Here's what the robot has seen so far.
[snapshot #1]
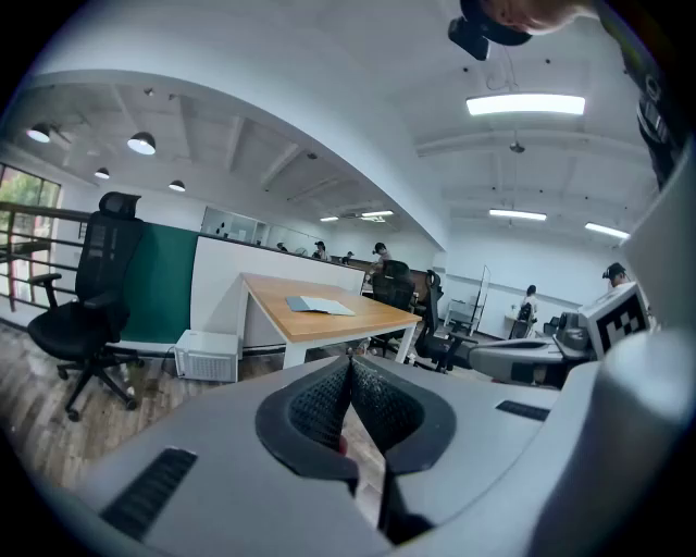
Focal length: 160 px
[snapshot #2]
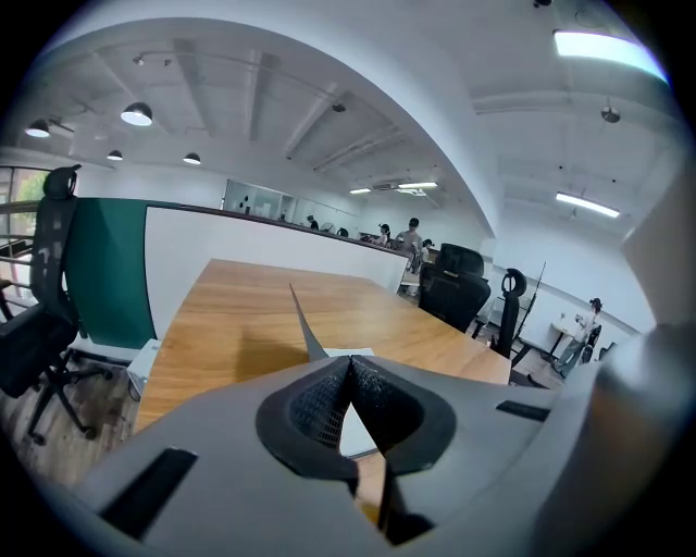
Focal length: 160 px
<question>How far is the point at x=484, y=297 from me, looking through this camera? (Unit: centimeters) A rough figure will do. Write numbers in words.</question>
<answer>Eighty-five centimetres</answer>
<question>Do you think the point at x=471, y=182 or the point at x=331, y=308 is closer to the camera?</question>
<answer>The point at x=331, y=308</answer>
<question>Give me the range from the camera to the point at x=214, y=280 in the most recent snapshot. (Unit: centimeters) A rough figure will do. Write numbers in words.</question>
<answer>Fifty centimetres</answer>
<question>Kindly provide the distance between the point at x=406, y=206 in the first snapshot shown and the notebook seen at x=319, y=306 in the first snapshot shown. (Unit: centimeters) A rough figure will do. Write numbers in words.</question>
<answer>Two hundred sixty-three centimetres</answer>
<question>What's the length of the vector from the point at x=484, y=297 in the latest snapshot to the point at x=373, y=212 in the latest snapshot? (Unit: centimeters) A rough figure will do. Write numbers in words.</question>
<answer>Six hundred seven centimetres</answer>
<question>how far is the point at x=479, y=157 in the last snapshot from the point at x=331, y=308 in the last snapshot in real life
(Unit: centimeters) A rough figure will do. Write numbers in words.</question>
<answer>Three hundred twelve centimetres</answer>
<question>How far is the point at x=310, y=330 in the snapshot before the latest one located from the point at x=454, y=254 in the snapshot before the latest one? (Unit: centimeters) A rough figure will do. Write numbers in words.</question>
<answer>Five hundred twenty-six centimetres</answer>
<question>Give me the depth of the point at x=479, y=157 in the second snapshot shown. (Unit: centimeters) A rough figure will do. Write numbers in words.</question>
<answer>One hundred seventy-nine centimetres</answer>
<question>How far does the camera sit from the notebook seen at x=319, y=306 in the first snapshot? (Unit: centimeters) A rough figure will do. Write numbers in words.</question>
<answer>Seventy-eight centimetres</answer>
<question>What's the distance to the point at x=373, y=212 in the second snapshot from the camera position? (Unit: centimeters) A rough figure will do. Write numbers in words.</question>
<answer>Six hundred twenty-seven centimetres</answer>
